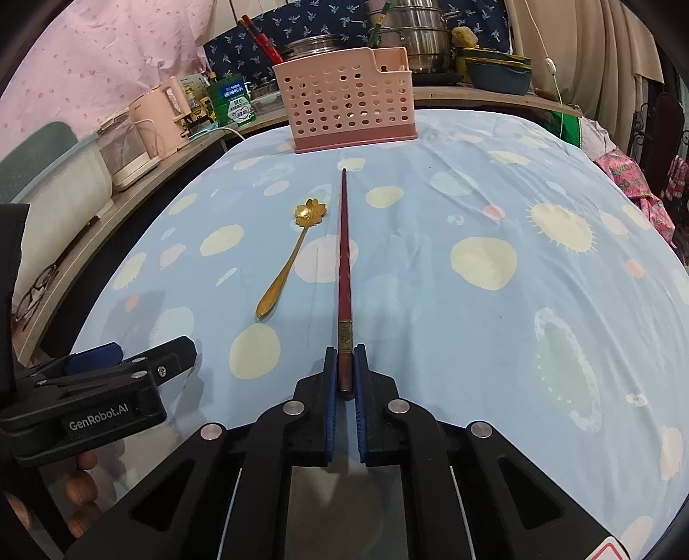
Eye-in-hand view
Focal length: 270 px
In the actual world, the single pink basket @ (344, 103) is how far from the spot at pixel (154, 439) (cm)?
40.4
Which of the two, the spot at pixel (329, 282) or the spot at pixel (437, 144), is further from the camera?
spot at pixel (437, 144)
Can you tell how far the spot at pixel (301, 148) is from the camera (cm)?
35.7
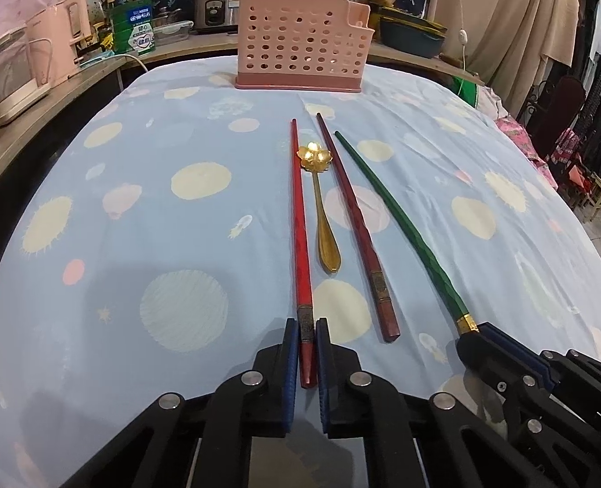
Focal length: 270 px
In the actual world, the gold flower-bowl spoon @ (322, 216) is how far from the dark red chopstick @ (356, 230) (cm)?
2.4
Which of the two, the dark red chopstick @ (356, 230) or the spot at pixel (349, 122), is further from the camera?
spot at pixel (349, 122)
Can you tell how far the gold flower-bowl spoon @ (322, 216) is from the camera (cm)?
17.4
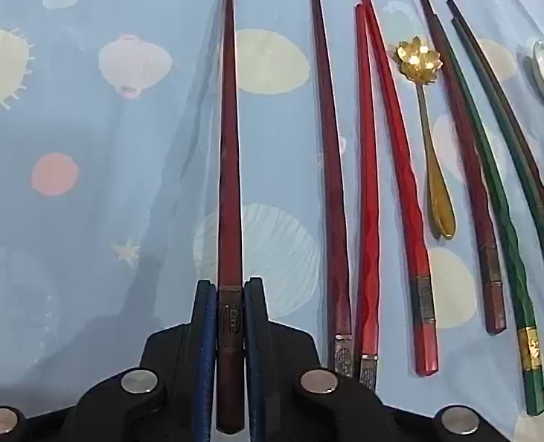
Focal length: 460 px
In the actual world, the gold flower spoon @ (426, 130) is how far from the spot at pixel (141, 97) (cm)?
13.8
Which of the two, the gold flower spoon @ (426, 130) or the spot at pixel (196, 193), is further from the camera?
gold flower spoon @ (426, 130)
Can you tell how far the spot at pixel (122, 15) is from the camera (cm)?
21.0
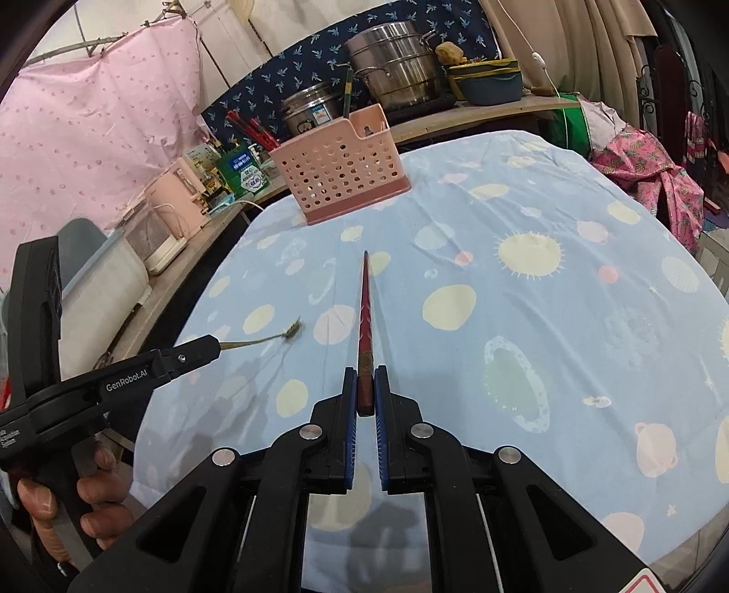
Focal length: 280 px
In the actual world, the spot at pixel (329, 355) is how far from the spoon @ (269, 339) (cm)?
8.7
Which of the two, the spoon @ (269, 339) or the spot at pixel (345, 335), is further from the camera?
spoon @ (269, 339)
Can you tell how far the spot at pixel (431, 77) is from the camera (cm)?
69.5
